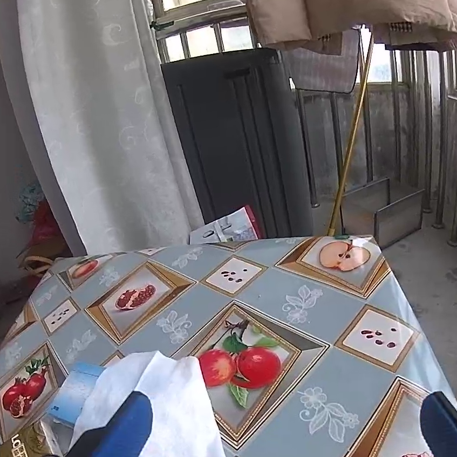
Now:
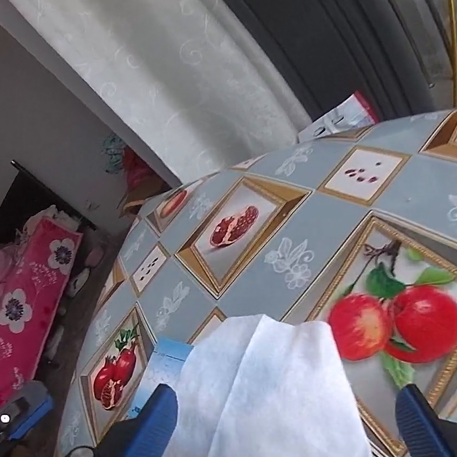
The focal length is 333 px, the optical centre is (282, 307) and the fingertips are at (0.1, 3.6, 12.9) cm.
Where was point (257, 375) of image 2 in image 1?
[151, 384]
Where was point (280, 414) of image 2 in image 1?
[165, 406]
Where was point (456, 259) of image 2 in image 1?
[282, 333]
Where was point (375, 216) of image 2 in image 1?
[235, 304]
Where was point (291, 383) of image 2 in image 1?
[172, 390]
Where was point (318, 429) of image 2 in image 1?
[187, 416]
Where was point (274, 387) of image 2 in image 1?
[162, 391]
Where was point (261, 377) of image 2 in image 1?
[154, 385]
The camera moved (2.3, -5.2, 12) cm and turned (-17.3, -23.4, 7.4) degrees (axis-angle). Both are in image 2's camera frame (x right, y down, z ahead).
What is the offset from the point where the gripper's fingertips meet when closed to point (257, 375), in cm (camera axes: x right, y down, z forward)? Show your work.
Same point in image 1: (151, 384)
Lens distortion: too large to triangulate
Depth by eye ≈ 18.3 cm
Right of the camera = (x - centre x) × depth / focal length = (257 - 282) × 18.3 / 333 = -1.4 cm
Down from the camera = (y - centre y) × depth / focal length = (375 - 307) × 18.3 / 333 = 3.7 cm
From the fingertips = (right, down, depth) - fingertips = (-1.4, 3.7, 18.3) - (0.1, 3.6, 12.9) = (-1.5, 0.1, 5.4) cm
If I closed now, would that point be between the fingertips? no
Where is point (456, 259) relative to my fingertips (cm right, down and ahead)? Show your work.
Same point in image 1: (282, 333)
Lens distortion: too large to triangulate
Depth by eye ≈ 18.7 cm
Right of the camera ≈ 10.9 cm
Down from the camera ≈ -3.0 cm
From the fingertips = (right, down, depth) - fingertips = (10.9, -3.0, 18.7) - (0.1, 3.6, 12.9) = (10.8, -6.6, 5.8) cm
If I closed now, would that point be between the fingertips? no
